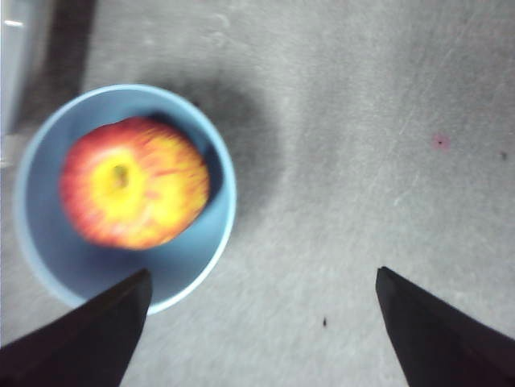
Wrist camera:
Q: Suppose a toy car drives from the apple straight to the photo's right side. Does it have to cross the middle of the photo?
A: yes
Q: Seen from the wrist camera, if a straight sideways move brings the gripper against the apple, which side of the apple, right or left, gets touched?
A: right
